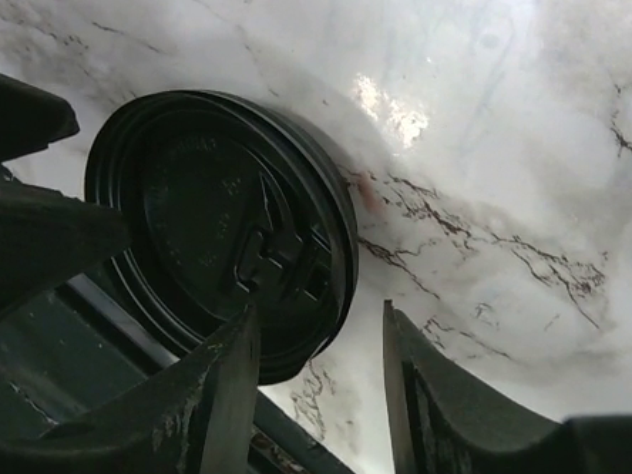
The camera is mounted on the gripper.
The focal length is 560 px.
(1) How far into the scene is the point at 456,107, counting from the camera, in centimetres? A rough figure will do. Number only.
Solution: 15
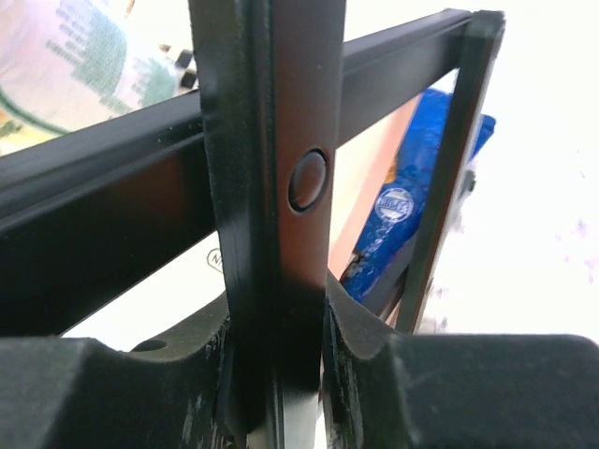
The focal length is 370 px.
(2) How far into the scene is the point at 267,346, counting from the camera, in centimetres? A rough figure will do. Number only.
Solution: 8
